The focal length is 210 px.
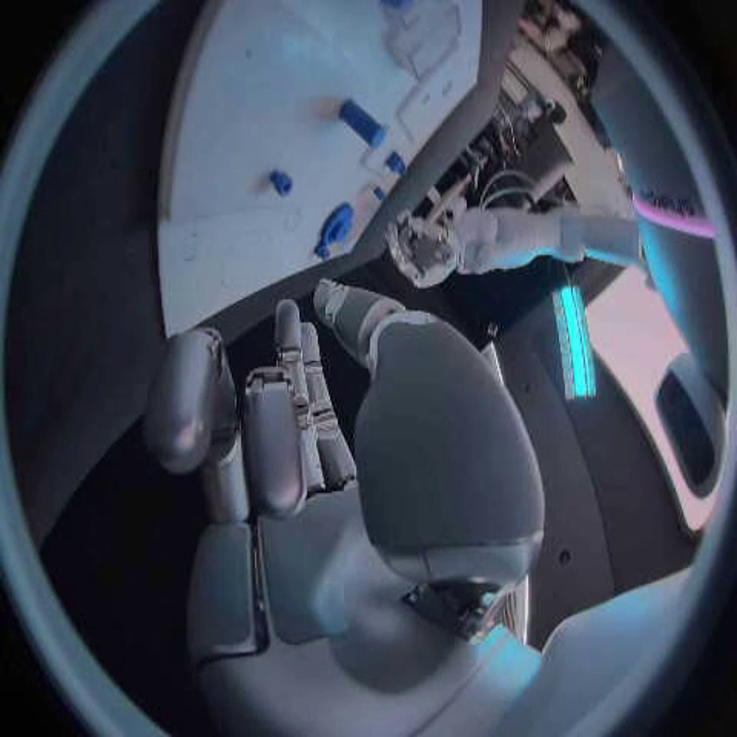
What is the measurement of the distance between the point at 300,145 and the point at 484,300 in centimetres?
364.3

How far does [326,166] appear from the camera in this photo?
165 millimetres

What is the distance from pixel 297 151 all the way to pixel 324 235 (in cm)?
14.4

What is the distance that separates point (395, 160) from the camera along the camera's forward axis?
227 mm

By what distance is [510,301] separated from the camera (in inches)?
111.38

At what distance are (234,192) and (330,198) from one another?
0.457 ft

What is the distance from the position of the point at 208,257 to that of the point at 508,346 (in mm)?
3642

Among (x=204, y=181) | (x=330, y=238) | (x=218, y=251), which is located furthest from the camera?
(x=330, y=238)

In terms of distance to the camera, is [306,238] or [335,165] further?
[306,238]

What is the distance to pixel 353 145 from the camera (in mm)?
167

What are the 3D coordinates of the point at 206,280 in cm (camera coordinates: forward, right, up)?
(14.6, -13.9, 6.3)

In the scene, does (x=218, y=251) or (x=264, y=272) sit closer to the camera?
(x=218, y=251)

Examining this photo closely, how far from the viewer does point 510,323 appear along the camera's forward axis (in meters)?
2.97

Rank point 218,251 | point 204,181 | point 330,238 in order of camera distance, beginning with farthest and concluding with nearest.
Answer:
point 330,238, point 218,251, point 204,181

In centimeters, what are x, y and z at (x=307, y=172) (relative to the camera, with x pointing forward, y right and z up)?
(15.4, -5.1, 14.4)

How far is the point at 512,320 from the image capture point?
9.629 feet

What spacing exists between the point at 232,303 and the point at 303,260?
0.12 meters

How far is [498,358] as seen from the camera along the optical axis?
2938 millimetres

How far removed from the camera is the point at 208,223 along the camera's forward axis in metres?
0.11

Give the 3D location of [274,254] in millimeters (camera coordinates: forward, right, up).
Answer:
(213, -104, 107)

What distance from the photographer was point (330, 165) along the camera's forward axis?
16.8 centimetres

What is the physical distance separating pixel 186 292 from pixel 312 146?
0.14m
